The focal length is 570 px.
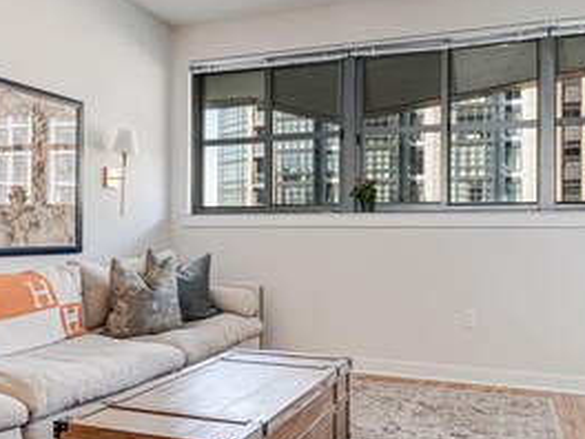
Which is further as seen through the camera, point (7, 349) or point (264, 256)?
point (264, 256)

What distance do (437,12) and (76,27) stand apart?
8.18 ft

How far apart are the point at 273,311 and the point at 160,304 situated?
1205mm

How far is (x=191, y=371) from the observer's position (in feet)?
7.91

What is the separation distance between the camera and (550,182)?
378cm

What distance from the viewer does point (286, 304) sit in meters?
4.40

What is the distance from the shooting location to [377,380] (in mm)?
3920

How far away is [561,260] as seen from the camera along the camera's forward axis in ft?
11.8

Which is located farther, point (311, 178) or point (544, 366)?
point (311, 178)

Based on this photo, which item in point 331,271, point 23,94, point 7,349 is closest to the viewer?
point 7,349

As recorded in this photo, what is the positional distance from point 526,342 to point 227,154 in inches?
109

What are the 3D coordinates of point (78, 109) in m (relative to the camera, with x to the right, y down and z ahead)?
(-1.41, -0.73, 3.91)

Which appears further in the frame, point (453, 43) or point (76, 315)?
point (453, 43)

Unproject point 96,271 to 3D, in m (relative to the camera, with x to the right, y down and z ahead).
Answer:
(-1.22, 0.33, 3.66)

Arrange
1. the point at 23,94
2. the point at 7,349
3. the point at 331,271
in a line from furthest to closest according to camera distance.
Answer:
1. the point at 331,271
2. the point at 23,94
3. the point at 7,349

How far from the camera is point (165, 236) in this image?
4.82 meters

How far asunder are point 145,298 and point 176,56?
236 centimetres

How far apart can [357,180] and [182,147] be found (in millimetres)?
1532

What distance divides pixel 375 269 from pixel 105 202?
201 centimetres

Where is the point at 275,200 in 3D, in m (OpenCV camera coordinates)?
(-0.11, -0.15, 4.66)

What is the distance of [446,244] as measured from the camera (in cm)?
392

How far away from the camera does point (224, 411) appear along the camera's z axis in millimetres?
1874

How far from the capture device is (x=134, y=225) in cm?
446
